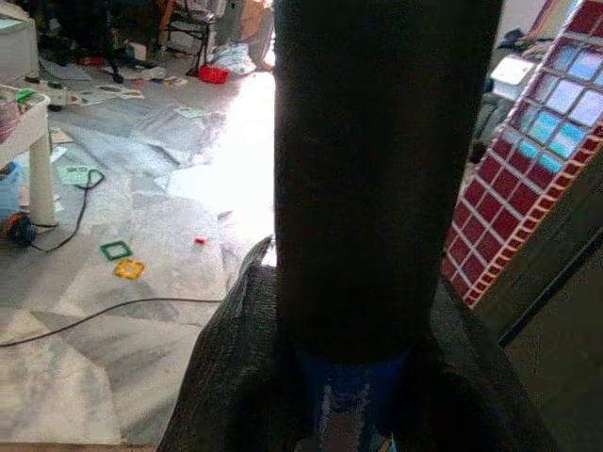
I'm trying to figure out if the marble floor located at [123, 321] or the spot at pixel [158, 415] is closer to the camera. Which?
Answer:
The spot at pixel [158, 415].
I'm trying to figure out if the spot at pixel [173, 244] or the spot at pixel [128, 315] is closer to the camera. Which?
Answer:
The spot at pixel [128, 315].
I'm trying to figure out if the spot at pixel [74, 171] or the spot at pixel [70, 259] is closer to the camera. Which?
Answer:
The spot at pixel [70, 259].
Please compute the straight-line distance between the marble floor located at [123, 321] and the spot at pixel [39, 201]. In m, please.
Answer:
Roughly 0.420 meters.
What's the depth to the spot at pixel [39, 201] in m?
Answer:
Roughly 1.039 meters.
